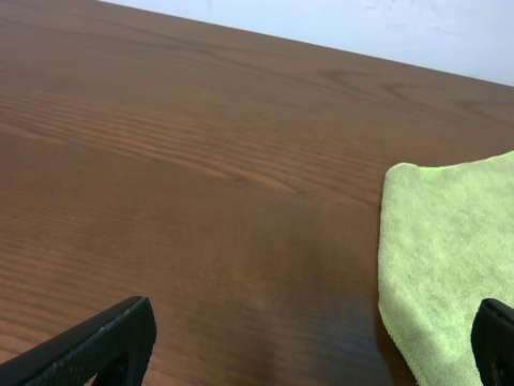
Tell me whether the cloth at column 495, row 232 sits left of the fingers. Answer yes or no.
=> no
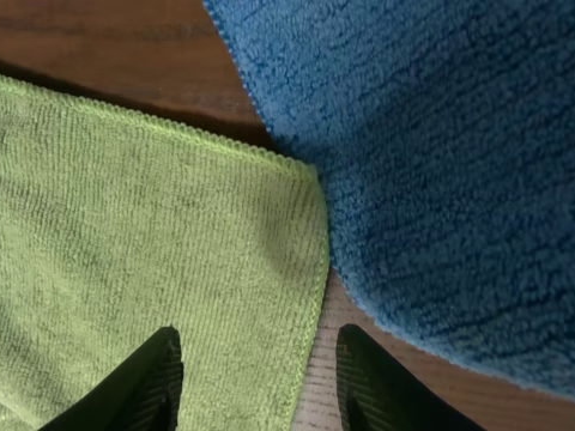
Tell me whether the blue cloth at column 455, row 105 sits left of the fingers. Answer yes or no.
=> no
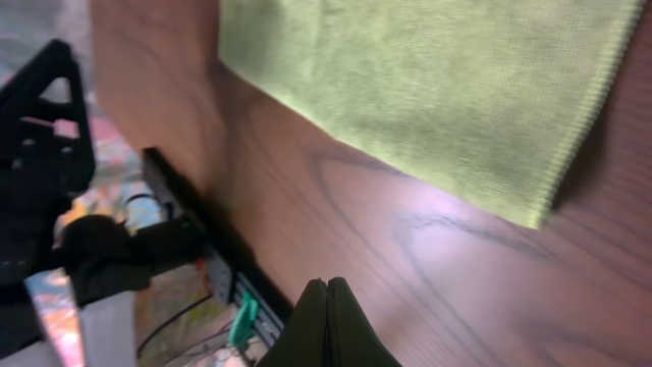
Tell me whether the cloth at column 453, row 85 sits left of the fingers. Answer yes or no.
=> no
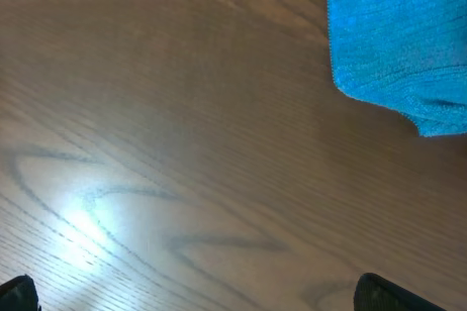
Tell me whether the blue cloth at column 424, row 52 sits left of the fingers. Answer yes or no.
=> no
